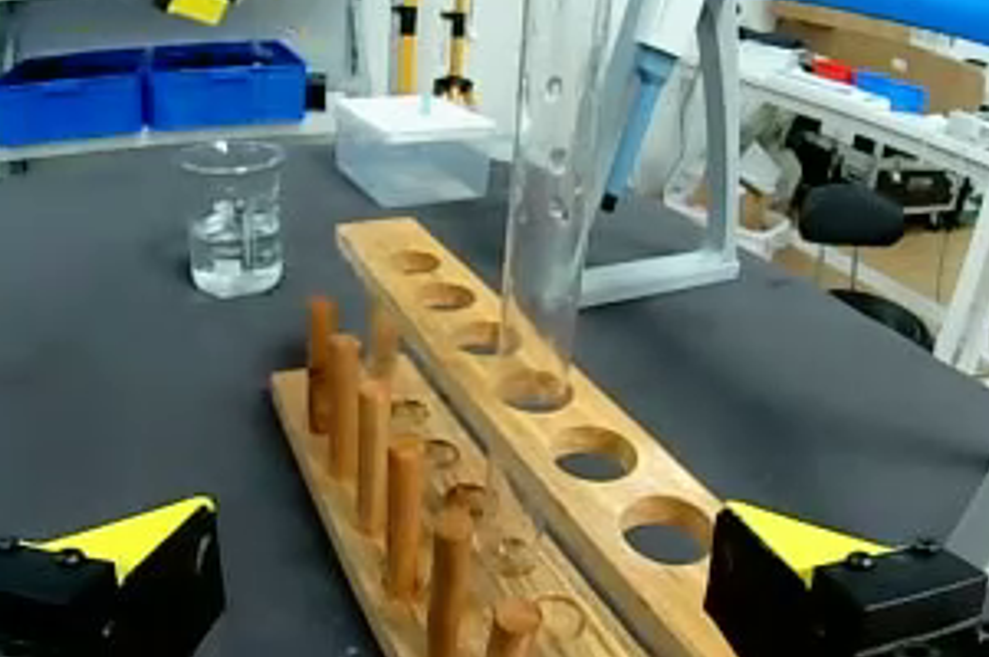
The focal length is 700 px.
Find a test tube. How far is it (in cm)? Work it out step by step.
Pixel: (563, 159)
Edge pixels: (515, 157), (600, 164)
Span in the image = √((600 − 515)² + (164 − 157)²) = 85 px
Real span ≈ 2.1 cm
Depth = focal length × real span ÷ span in the image = 700 × 2.1 ÷ 85 = 17.3 cm
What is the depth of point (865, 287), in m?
2.202
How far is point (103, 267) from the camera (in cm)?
42.9
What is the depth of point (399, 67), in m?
1.771
